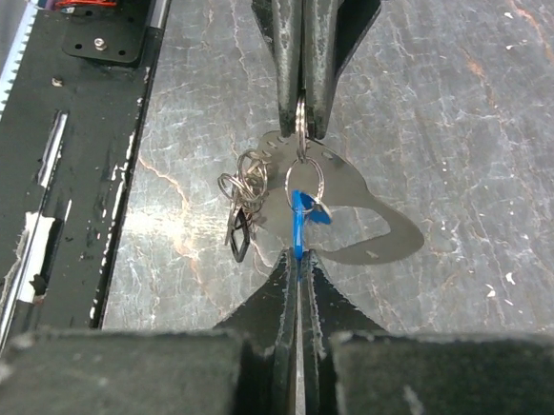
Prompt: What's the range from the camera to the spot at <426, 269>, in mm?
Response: 363 mm.

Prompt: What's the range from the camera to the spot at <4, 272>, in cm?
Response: 33.8 cm.

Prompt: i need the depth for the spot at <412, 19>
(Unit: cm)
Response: 45.3 cm.

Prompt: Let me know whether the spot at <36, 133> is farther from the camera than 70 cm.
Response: No.

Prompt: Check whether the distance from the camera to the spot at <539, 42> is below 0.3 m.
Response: No.

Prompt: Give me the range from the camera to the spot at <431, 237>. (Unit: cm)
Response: 37.3 cm.

